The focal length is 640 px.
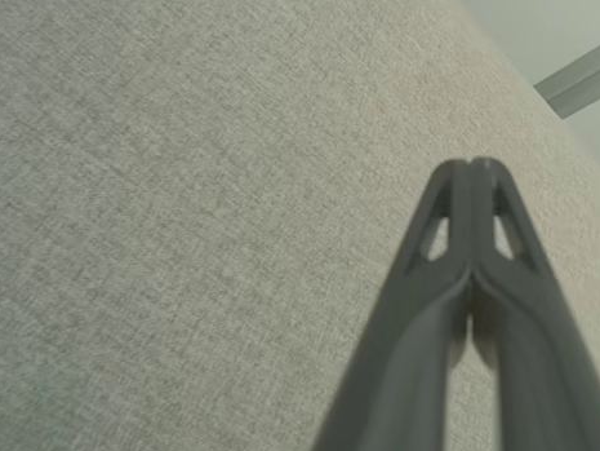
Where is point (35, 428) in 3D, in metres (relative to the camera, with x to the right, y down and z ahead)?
(-0.056, 0.043, 0.159)

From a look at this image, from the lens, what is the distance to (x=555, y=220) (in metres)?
0.342

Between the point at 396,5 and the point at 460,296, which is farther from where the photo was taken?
the point at 396,5

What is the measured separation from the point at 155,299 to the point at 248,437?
4.5 centimetres

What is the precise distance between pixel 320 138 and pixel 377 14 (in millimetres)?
104

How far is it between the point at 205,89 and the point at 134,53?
0.080 ft

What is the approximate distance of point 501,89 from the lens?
14.92 inches

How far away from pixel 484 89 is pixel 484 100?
11mm

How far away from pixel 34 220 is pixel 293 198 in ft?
0.265

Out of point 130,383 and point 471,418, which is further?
point 471,418

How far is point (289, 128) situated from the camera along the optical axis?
0.236 m

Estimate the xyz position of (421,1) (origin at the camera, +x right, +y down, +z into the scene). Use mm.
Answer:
(71, -132, 357)

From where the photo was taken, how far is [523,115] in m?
0.384

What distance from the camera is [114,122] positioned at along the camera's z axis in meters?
0.194

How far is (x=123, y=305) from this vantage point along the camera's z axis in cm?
17.8

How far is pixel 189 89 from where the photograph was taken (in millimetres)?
215

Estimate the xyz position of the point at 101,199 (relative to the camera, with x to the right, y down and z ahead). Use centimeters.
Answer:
(-5.1, -0.8, 18.4)

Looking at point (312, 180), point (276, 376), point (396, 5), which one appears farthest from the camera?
point (396, 5)

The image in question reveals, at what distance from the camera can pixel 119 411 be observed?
0.170 meters

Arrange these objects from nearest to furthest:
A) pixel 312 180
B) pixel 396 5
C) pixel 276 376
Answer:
pixel 276 376
pixel 312 180
pixel 396 5

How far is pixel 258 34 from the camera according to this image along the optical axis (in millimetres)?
245

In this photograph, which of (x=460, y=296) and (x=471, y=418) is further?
(x=471, y=418)

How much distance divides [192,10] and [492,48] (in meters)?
0.244
